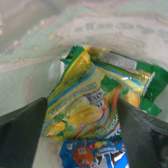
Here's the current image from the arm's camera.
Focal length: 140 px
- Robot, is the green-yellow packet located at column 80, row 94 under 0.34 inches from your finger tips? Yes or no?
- no
